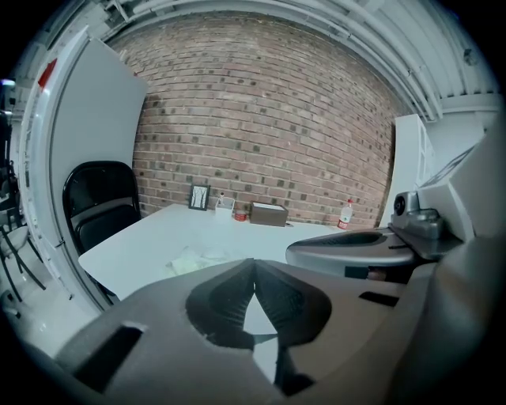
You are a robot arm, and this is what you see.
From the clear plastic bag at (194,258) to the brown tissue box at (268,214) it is 447 mm.
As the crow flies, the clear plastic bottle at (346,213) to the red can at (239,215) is 650 mm.
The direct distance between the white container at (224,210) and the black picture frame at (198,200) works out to 193 mm.
